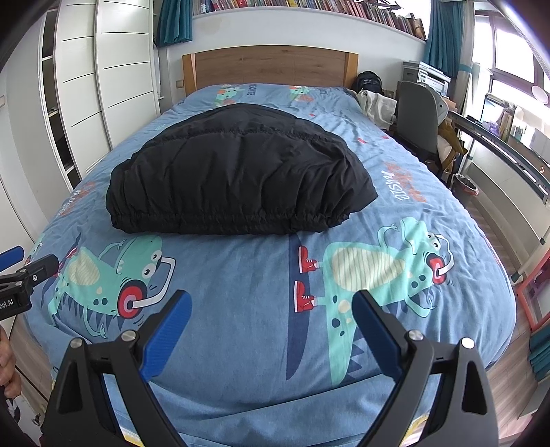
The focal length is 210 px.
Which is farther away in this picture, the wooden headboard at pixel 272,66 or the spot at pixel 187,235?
wooden headboard at pixel 272,66
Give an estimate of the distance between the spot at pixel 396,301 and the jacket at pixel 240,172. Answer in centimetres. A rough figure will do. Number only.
31
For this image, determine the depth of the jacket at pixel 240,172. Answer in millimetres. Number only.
308
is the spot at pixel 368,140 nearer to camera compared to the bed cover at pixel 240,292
No.
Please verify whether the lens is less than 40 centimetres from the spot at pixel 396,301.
Yes.
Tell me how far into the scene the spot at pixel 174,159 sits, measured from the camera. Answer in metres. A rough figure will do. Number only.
0.32
